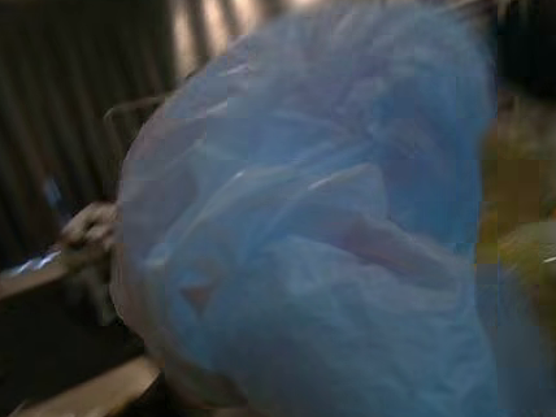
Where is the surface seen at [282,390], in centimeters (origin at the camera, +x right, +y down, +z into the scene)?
(0.1, 3.0, 8.6)

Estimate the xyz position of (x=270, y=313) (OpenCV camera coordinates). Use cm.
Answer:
(-0.1, 1.7, 8.5)

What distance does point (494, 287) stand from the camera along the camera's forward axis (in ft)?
0.38

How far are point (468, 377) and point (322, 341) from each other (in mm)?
25

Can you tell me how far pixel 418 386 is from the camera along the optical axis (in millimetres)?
81

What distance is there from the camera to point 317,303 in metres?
0.08

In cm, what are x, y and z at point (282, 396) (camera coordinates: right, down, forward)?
(0.1, 3.1, 8.6)

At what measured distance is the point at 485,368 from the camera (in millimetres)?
86

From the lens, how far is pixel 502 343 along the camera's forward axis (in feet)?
0.37

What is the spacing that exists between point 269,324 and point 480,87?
66 millimetres

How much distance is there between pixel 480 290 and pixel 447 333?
18mm

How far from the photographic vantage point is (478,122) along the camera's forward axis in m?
0.10

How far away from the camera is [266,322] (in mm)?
85

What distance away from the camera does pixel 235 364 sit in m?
0.09

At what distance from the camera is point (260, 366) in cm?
8.7

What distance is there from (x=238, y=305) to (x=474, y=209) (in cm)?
5.1
